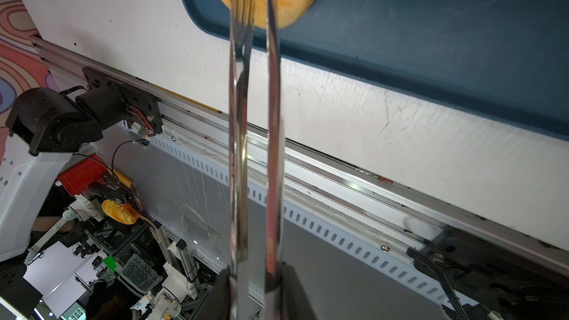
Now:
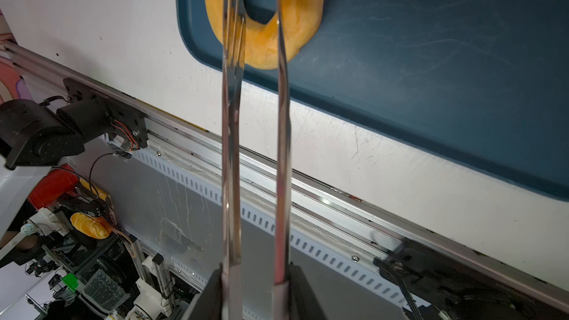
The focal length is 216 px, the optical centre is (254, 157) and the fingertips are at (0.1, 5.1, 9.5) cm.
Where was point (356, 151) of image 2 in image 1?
[387, 122]
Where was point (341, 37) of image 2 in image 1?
out of view
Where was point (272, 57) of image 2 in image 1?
[280, 11]
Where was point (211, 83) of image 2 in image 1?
[219, 56]
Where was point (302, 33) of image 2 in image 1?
out of view
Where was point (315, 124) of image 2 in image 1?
[335, 93]
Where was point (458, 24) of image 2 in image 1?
out of view
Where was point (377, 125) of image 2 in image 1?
[414, 87]
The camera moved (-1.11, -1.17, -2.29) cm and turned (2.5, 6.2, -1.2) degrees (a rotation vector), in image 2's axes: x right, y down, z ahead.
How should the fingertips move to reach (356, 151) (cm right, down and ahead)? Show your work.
In image 1: (387, 122)
Lens distortion: small, but non-square pixels can throw off triangulation
Depth by eye ≈ 22.6 cm
Right of the camera = (x − centre x) × depth ÷ focal length = (356 − 254) × 22.6 ÷ 216 = 10.7 cm
Down from the camera = (y − centre y) × depth ÷ focal length = (151 − 157) × 22.6 ÷ 216 = -0.6 cm
From the fingertips = (right, down, depth) − fingertips = (10.7, -0.6, 22.6) − (0.1, 5.1, 9.5) = (10.6, -5.7, 13.1) cm
If I closed now, would that point be between the fingertips? no
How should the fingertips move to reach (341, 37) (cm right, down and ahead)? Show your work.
In image 1: out of view, so can't triangulate
Depth by eye ≈ 17.8 cm
Right of the camera ≈ 7.1 cm
Down from the camera ≈ -9.3 cm
From the fingertips = (right, down, depth) − fingertips = (7.1, -9.3, 17.8) − (0.1, 5.1, 9.5) = (7.0, -14.4, 8.3) cm
If I closed now, would that point be between the fingertips? no
